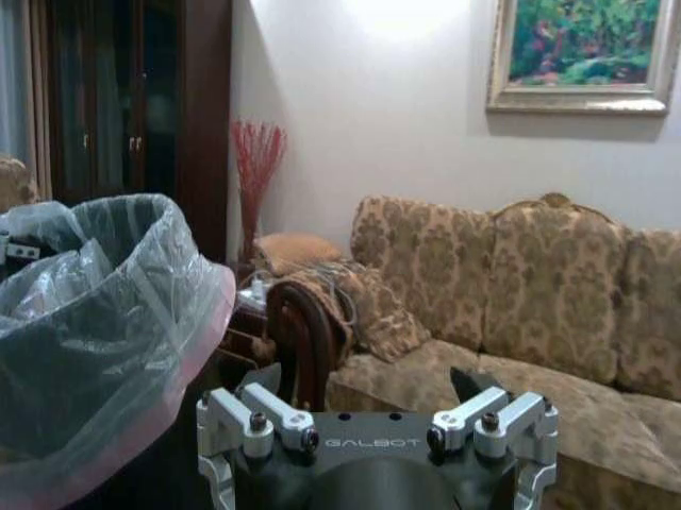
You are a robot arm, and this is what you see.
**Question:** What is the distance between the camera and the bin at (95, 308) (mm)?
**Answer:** 277 mm

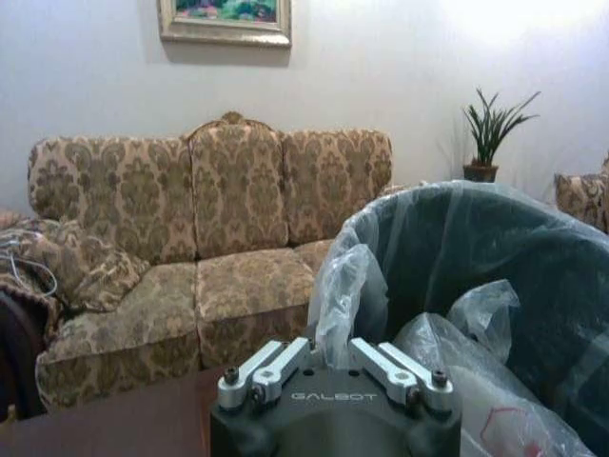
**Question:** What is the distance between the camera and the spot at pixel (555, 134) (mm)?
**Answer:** 3007 mm

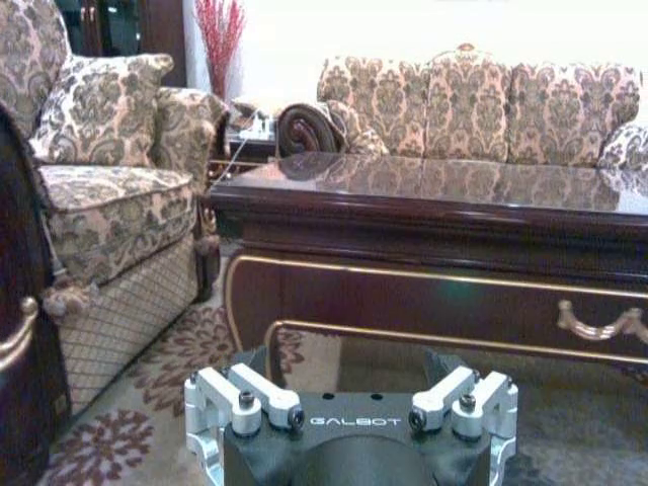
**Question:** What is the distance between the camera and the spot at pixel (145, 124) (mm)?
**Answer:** 1236 mm

